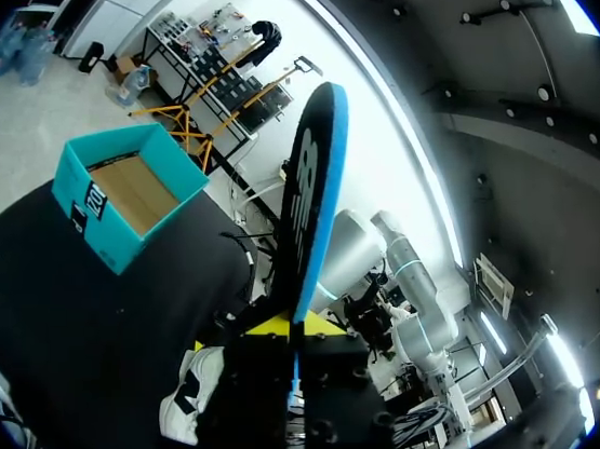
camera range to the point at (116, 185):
0.50 meters
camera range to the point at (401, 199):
3.63 meters
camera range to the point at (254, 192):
3.48 meters
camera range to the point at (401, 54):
2.35 meters
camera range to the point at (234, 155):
3.19 meters
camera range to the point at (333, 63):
2.68 meters
